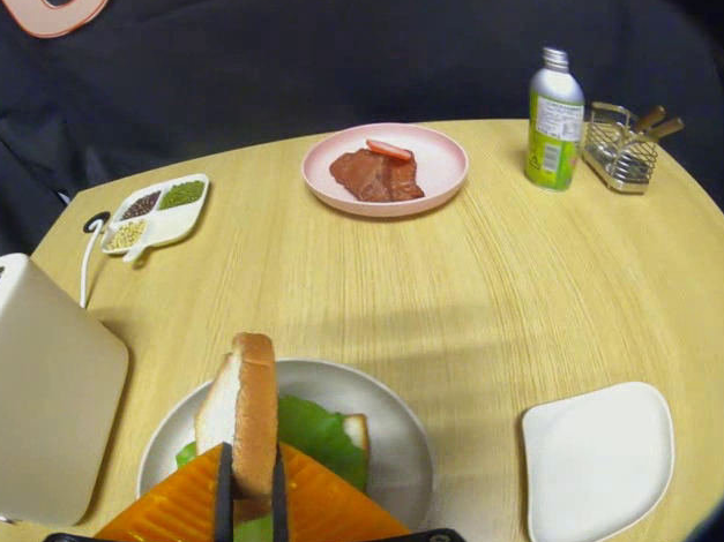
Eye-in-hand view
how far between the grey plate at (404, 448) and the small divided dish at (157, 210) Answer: 464 millimeters
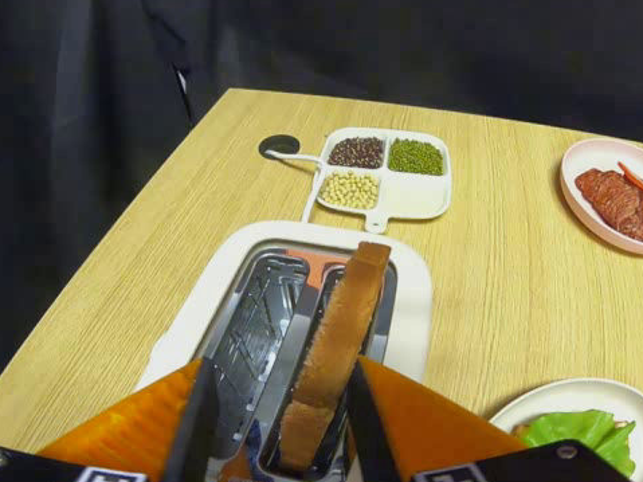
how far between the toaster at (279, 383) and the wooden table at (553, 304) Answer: 321 millimeters
